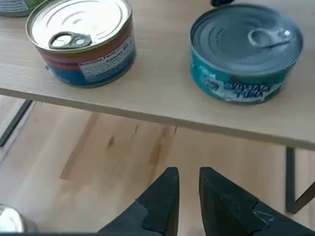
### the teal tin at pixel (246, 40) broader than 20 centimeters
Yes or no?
no

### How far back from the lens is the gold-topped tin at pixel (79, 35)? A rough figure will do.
20 centimeters

